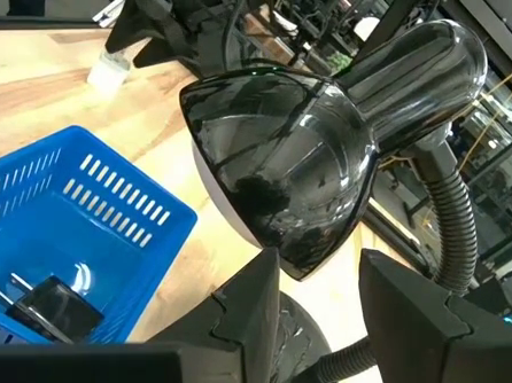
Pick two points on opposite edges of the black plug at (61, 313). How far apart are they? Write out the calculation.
True size ≈ 5.6 cm
Endpoints: (12, 284), (91, 331)
Apparent size = √((91 − 12)² + (331 − 284)²) = 92 px
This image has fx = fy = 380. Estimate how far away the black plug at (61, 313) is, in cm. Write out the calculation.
Depth = focal length × true size ÷ apparent size = 380 × 5.6 ÷ 92 = 23.1 cm
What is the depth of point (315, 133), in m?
0.191
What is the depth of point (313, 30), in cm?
165.0
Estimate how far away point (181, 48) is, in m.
0.418
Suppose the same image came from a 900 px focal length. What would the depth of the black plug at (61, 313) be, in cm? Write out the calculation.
Depth = focal length × true size ÷ apparent size = 900 × 5.6 ÷ 92 = 54.8 cm
